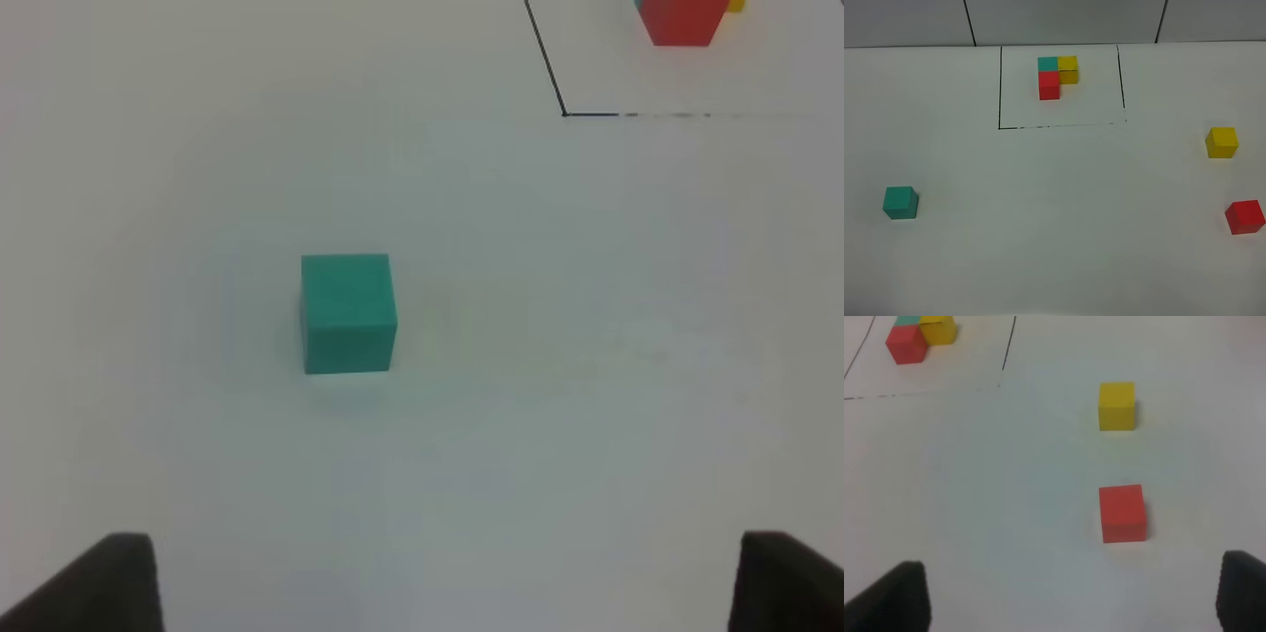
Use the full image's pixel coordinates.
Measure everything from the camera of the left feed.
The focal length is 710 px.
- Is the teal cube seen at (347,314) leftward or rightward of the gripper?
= left
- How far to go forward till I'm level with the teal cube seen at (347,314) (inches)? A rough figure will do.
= 9
